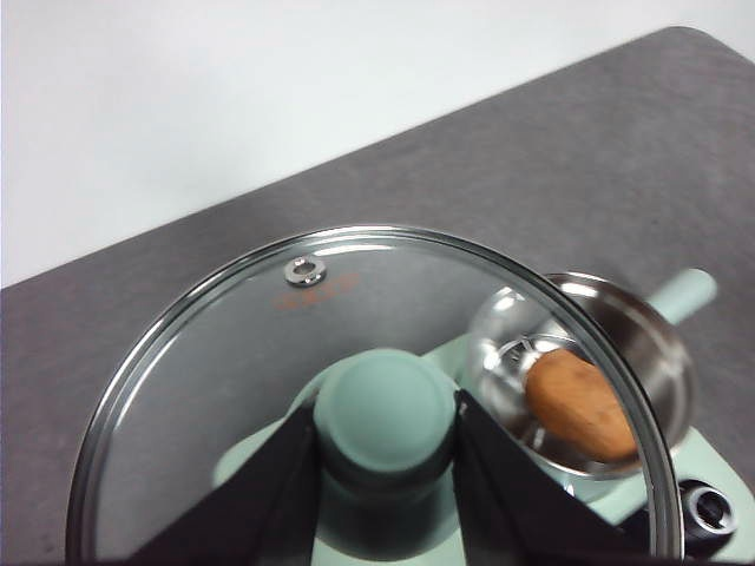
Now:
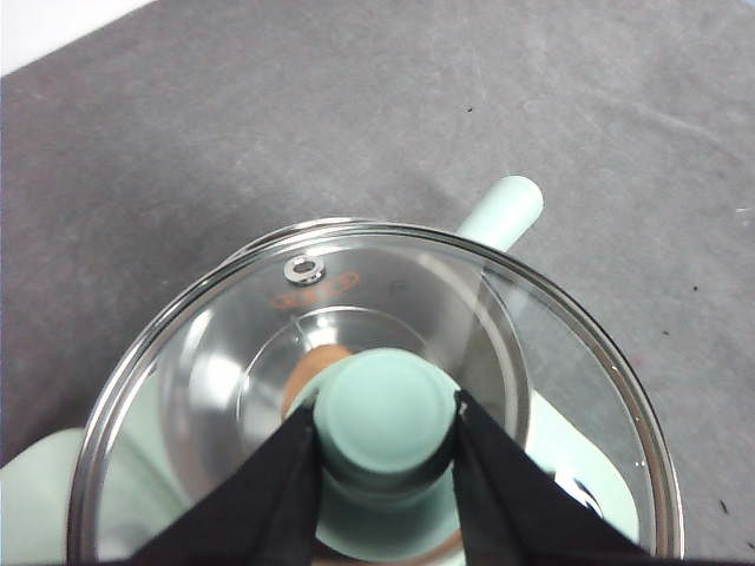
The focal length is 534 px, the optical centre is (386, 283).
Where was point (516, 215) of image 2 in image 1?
[694, 295]
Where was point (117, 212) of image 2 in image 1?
hidden
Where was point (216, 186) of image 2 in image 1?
hidden
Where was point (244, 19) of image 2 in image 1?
[490, 139]
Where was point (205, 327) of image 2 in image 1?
[533, 305]
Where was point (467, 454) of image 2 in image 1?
on the gripper
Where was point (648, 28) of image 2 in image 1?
out of view
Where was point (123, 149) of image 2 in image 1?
[403, 214]
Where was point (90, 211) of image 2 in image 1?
hidden
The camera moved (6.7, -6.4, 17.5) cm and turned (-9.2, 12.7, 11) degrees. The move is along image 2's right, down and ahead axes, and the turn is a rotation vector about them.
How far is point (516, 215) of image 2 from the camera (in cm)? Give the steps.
Same point in image 1: (694, 295)
Lens distortion: small
Without the rotation = (694, 295) rotated by (9.2, -12.7, -11) degrees = (545, 168)
Shift in y = 168 − 215 = -47 px
Pixels from centre = 168 − 283 = -115 px
Depth = (focal length × move down − pixels from centre × move ahead) ÷ shift = (534 × (-6.4) − (-115) × 17.5) ÷ (-47) = (-3417.6 − (-2012.5)) ÷ (-47) = -1405.1 ÷ (-47) = 29.9 cm
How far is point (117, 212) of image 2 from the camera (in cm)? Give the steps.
Same point in image 1: hidden, so can't triangulate
Estimated depth ≈ 40.6 cm
